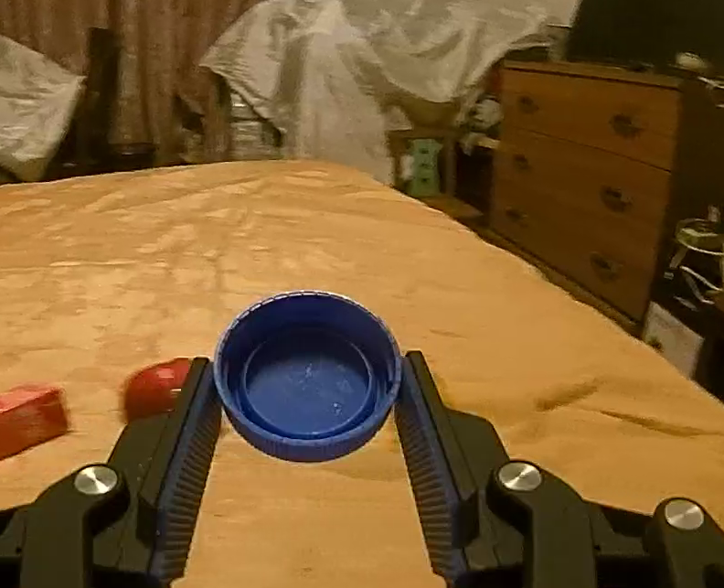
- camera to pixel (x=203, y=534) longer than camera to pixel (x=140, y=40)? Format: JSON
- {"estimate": false}
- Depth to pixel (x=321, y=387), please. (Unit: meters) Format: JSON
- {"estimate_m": 0.119}
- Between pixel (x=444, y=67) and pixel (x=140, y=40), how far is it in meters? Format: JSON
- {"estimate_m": 1.318}
